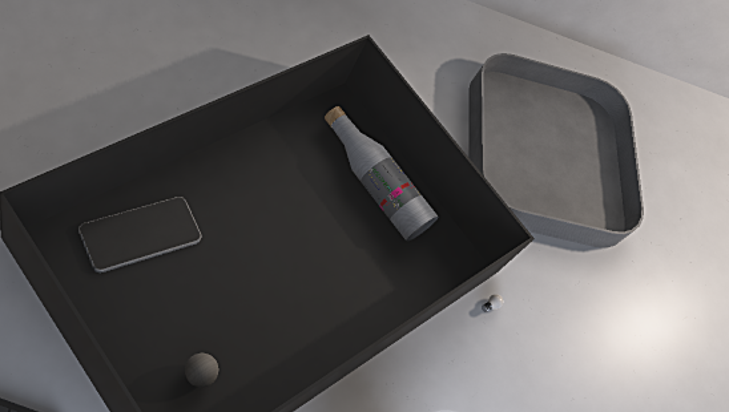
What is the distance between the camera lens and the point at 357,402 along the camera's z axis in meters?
1.157

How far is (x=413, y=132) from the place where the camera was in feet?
4.381

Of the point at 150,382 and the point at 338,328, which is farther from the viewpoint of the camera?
the point at 338,328

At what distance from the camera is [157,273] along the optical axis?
45.15 inches

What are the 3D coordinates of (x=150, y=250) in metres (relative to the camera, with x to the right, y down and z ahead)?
(-0.289, 0.060, 1.150)

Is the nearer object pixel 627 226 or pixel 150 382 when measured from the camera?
pixel 150 382

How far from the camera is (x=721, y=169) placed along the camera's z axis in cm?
161.5

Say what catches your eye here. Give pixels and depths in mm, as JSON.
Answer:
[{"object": "bin", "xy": [556, 149], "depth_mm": 1499}, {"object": "ball", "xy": [201, 370], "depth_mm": 1060}]

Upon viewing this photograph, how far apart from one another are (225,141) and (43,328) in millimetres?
388

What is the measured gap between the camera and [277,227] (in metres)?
1.242

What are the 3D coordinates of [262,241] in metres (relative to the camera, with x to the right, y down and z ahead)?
(-0.146, 0.050, 1.223)

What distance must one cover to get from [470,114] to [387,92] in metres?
0.193

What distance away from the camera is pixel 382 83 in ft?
4.400

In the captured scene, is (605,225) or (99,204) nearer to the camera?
(99,204)

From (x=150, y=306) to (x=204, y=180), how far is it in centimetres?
21.3

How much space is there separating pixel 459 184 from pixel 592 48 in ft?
1.749

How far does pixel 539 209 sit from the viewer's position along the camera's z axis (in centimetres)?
142.1

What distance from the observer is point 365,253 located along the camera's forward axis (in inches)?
50.01
